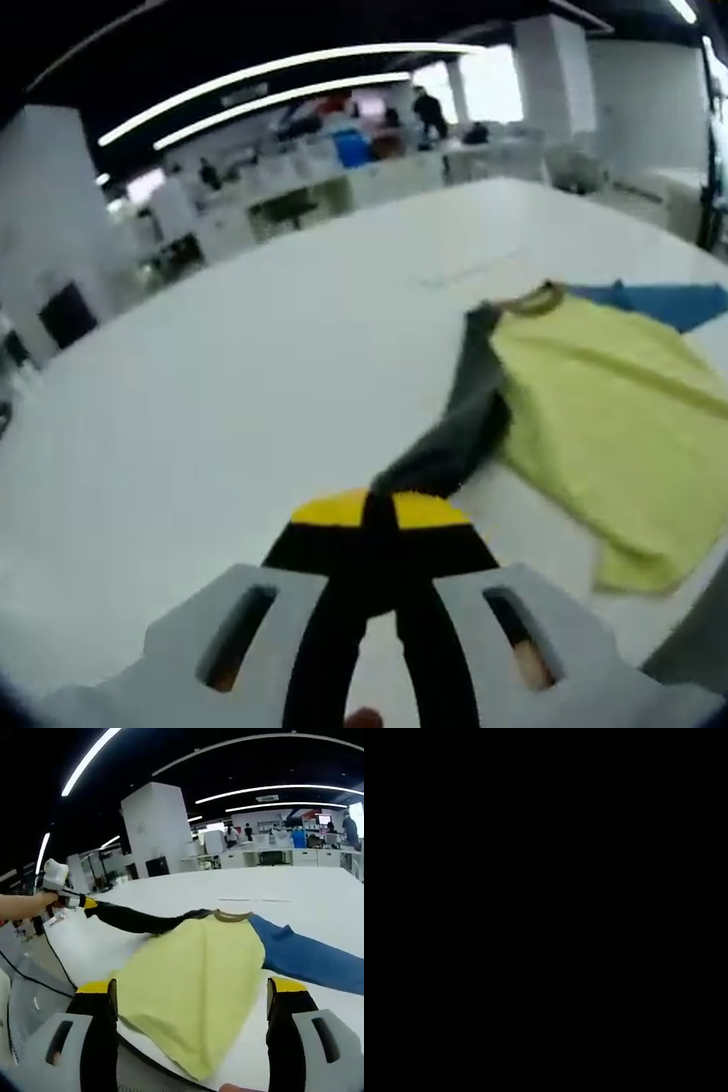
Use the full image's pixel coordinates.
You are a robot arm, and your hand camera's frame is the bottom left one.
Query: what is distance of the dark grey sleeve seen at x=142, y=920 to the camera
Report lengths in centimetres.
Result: I'd say 46 centimetres.
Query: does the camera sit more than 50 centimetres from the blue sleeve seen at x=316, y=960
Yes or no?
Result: No
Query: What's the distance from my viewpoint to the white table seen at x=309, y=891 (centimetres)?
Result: Around 49 centimetres.
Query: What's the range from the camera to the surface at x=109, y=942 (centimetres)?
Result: It's 52 centimetres away.
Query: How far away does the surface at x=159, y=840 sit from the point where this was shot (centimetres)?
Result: Its depth is about 292 centimetres.
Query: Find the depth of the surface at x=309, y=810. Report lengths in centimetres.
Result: It's about 444 centimetres away.
